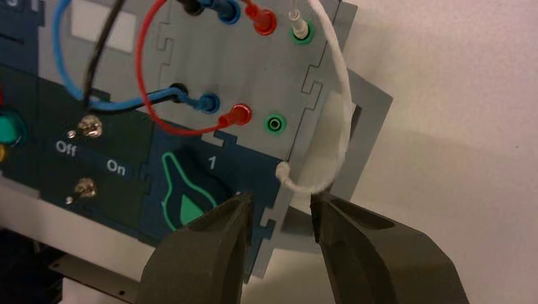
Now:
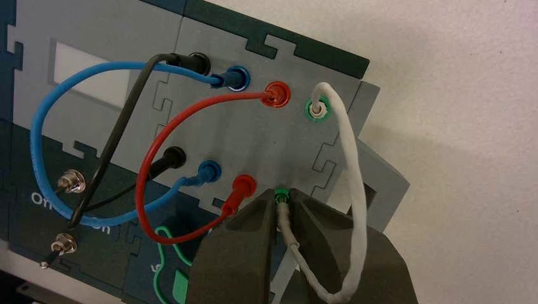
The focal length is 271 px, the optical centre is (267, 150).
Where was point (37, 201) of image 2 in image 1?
[61, 148]
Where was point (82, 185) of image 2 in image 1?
[98, 129]
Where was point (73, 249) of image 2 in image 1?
[94, 193]
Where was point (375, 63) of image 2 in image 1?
[364, 9]
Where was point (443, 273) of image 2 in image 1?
[447, 216]
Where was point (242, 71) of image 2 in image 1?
[232, 3]
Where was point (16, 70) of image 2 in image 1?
[39, 27]
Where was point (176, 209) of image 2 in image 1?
[182, 144]
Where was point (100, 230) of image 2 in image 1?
[116, 171]
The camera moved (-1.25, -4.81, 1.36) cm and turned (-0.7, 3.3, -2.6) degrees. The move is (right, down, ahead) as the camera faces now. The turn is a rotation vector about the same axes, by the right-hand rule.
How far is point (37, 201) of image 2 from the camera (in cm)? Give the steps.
Same point in image 1: (61, 148)
Lens distortion: small
Corrected for the turn = (61, 148) rotated by (0.7, -3.3, 2.6) degrees = (36, 134)
Parallax in y = 134 − 201 = -67 px
Pixels from centre = 134 − 150 = -16 px
Depth = (focal length × move down − pixels from centre × move ahead) ÷ parallax = (271 × (-4.81) − (-16) × 1.36) ÷ (-67) = (-1303.51 − (-21.76)) ÷ (-67) = -1281.75 ÷ (-67) = 19.1 cm
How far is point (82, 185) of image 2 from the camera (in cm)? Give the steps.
Same point in image 1: (98, 129)
Lens distortion: small
Corrected for the turn = (98, 129) rotated by (0.7, -3.3, 2.6) degrees = (77, 116)
Parallax in y = 116 − 185 = -69 px
Pixels from centre = 116 − 150 = -34 px
Depth = (focal length × move down − pixels from centre × move ahead) ÷ parallax = (271 × (-4.81) − (-34) × 1.36) ÷ (-69) = (-1303.51 − (-46.24)) ÷ (-69) = -1257.27 ÷ (-69) = 18.2 cm
